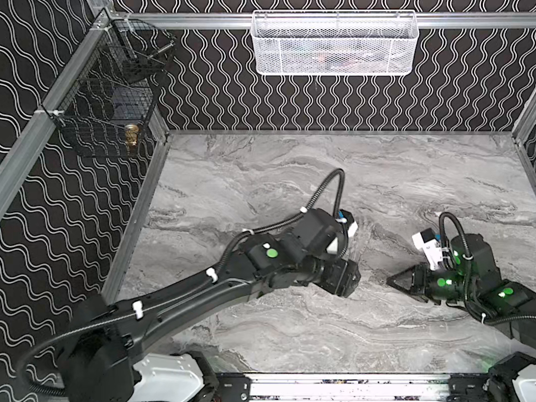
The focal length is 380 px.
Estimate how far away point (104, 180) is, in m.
0.959
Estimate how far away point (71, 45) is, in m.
0.826
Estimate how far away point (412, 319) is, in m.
0.857
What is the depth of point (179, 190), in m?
1.078
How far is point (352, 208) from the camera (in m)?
1.048
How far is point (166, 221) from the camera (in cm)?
101.8
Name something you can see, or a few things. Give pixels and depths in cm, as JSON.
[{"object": "aluminium base rail", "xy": [272, 398], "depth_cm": 76.9}, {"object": "brass fitting in basket", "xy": [131, 129], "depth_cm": 82.4}]
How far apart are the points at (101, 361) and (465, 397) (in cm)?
68.1
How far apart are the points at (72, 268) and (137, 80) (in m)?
0.463
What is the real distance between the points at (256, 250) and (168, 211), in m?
0.580
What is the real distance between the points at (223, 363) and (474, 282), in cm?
54.5
